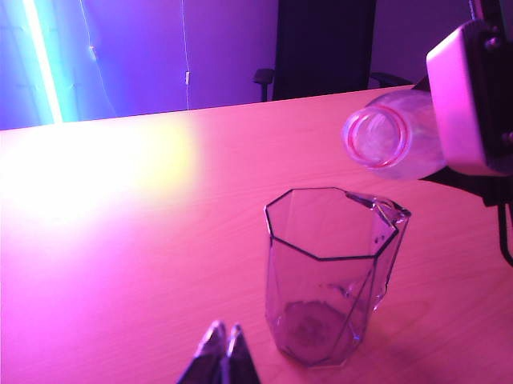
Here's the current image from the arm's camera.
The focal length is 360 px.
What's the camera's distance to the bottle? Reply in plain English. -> Depth: 7.7 in.
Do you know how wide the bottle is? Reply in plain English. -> Maybe 2.0 in.
